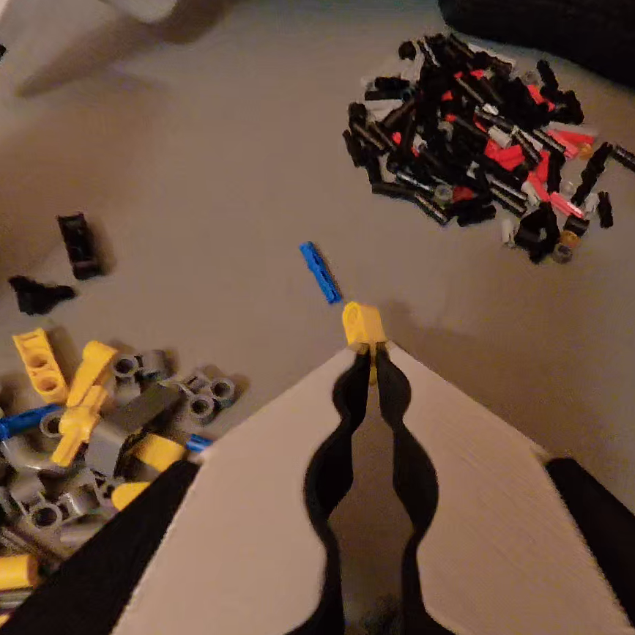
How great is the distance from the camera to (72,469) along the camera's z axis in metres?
0.164

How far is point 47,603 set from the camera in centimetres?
7.1

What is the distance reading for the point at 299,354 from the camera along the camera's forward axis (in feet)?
0.640

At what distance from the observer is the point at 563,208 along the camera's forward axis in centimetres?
24.1

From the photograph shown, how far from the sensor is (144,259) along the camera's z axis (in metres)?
0.207

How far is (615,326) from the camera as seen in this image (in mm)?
217

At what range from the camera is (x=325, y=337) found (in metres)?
0.200
